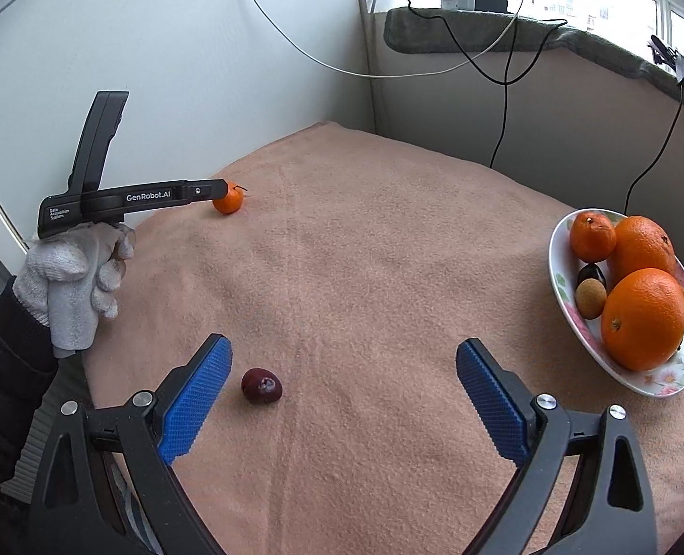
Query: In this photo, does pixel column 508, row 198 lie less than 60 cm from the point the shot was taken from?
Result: yes
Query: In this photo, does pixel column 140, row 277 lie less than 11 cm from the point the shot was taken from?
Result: no
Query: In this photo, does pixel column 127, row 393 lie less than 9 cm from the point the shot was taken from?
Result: no
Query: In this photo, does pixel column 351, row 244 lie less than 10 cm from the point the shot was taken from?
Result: no
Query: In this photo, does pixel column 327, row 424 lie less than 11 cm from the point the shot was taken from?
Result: no
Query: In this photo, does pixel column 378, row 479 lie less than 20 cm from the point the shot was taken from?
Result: yes
